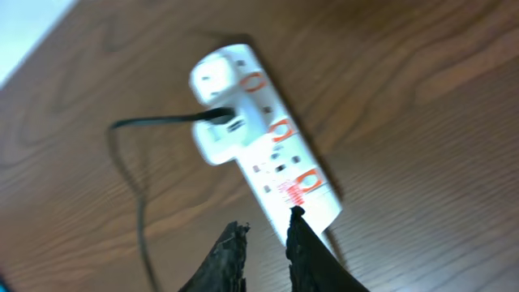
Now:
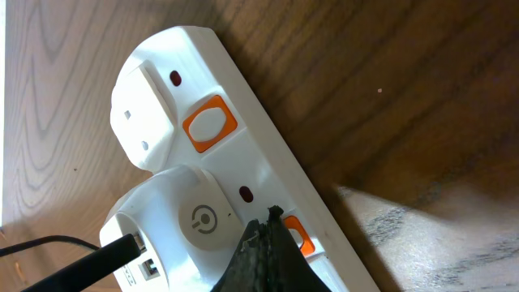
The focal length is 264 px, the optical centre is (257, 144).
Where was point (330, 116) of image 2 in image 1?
[300, 85]
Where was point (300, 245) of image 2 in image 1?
[288, 130]
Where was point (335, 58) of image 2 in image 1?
[303, 64]
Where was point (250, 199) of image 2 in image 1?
[269, 112]
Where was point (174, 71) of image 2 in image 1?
[240, 60]
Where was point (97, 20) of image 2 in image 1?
[172, 34]
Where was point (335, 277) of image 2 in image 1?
[301, 142]
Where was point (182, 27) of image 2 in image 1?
[245, 44]
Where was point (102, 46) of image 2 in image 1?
[170, 48]
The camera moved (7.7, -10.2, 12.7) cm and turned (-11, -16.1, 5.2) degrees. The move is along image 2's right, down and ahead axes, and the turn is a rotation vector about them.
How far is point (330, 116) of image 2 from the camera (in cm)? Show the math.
In image 1: (300, 85)
Lens distortion: small
Without the rotation = (300, 85) rotated by (11, 16.1, -5.2) degrees = (379, 12)
Disparity in y = 12 − 116 = -104 px
Pixels from centre = 12 − 144 = -132 px
Depth = (focal length × move down − pixels from centre × move ahead) ÷ disparity = (264 × (-10.2) − (-132) × 12.7) ÷ (-104) = (-2692.8 − (-1676.4)) ÷ (-104) = -1016.4 ÷ (-104) = 9.8 cm
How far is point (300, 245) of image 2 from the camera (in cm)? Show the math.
In image 1: (288, 130)
Lens distortion: small
Without the rotation = (288, 130) rotated by (11, 16.1, -5.2) degrees = (366, 68)
Disparity in y = 68 − 245 = -177 px
Pixels from centre = 68 − 144 = -76 px
Depth = (focal length × move down − pixels from centre × move ahead) ÷ disparity = (264 × (-10.2) − (-76) × 12.7) ÷ (-177) = (-2692.8 − (-965.2)) ÷ (-177) = -1727.6 ÷ (-177) = 9.8 cm
